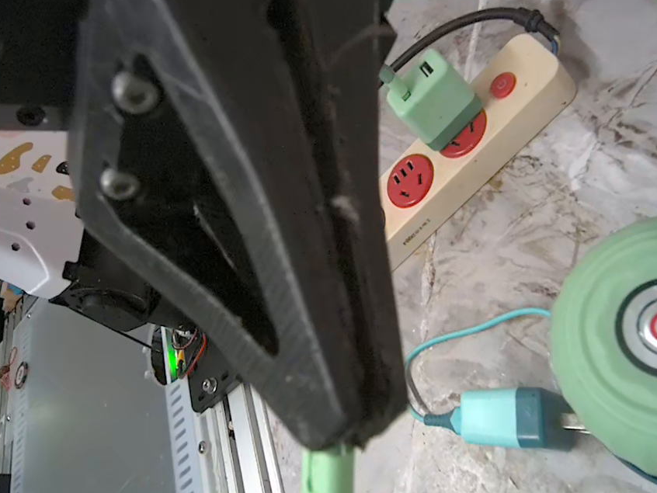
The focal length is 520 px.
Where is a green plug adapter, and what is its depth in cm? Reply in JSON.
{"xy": [432, 100], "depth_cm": 30.8}
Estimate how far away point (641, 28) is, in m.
0.305
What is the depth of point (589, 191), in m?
0.300
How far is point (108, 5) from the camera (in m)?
0.077
